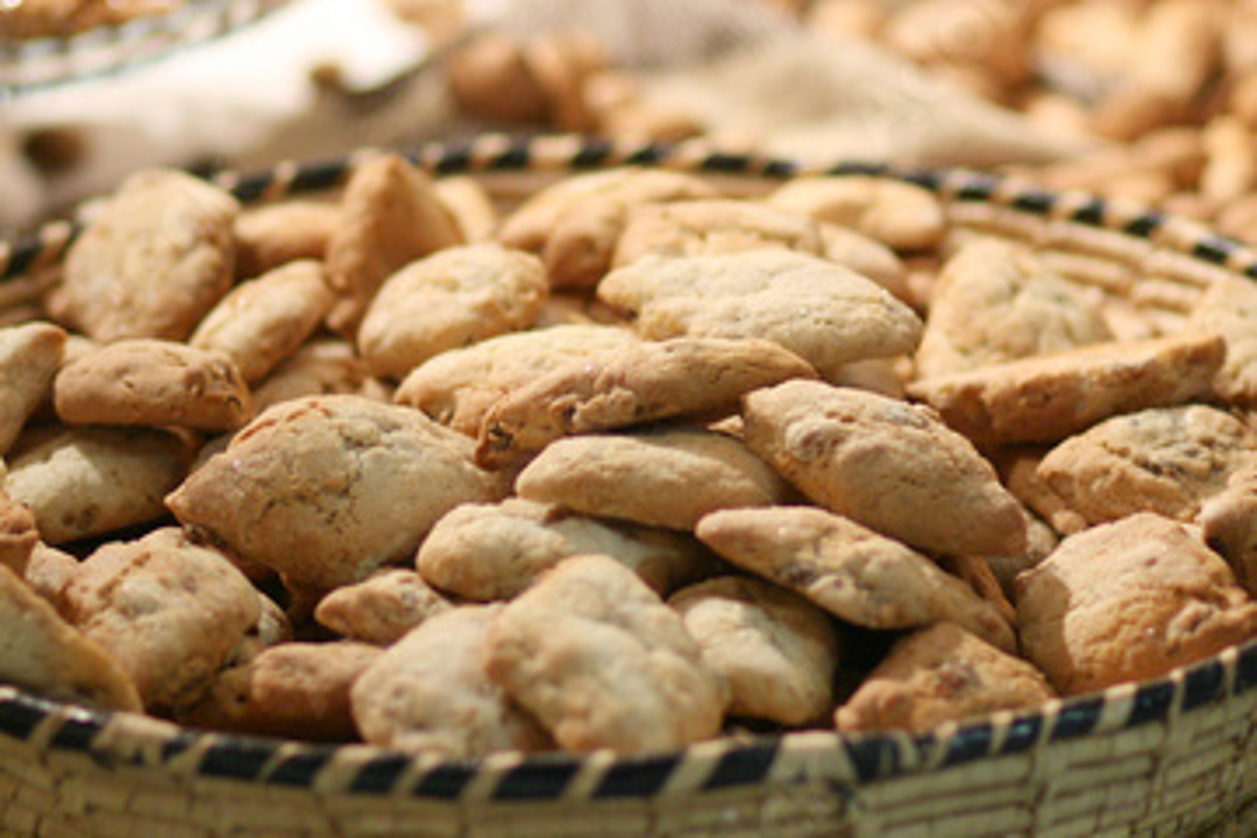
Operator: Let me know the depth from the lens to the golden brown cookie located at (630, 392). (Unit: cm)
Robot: 48.1 centimetres
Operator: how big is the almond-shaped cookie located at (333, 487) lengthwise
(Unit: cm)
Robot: 6.9 centimetres
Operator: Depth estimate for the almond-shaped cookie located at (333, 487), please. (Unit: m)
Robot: 0.486 metres
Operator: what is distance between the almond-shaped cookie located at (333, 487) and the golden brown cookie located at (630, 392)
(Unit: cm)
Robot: 6.4 centimetres
